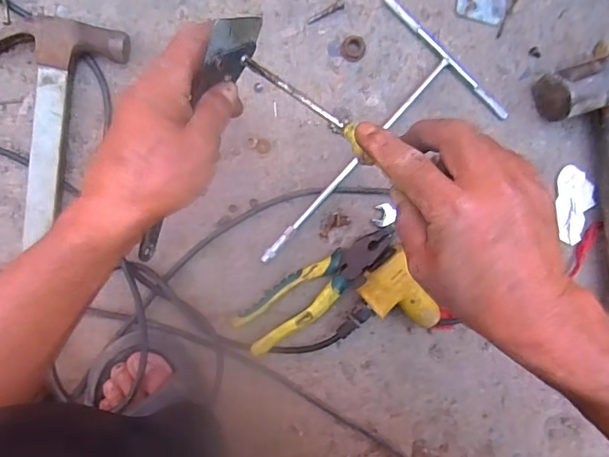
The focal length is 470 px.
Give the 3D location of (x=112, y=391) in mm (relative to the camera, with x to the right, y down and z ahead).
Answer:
(-191, 163, 466)

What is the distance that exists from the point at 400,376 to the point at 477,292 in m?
0.288

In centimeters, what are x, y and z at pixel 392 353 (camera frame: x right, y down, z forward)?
(9.8, 13.9, 52.0)

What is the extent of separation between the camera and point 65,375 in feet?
1.606

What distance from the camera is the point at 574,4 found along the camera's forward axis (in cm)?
51.2

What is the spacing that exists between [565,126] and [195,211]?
0.418 meters

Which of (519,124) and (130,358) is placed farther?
(519,124)

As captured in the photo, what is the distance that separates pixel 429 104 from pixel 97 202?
36.4 cm

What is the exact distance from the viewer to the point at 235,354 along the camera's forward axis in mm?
504

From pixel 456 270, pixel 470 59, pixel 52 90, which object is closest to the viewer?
pixel 456 270

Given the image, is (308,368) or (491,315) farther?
(308,368)

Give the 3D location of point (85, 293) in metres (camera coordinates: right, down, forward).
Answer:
(-0.134, 0.040, 0.287)

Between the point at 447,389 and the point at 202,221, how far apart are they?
1.091 feet

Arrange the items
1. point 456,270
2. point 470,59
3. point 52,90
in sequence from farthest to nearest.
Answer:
1. point 470,59
2. point 52,90
3. point 456,270

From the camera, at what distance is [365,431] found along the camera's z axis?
526mm

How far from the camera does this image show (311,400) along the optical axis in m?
0.520

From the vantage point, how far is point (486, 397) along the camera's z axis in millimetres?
541

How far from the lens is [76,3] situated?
0.461 m

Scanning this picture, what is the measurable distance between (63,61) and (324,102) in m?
0.255

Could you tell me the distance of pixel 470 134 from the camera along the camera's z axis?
0.275m

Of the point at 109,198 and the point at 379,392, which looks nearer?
the point at 109,198

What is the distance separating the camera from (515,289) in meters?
0.261

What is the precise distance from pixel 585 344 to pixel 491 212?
9.2 centimetres
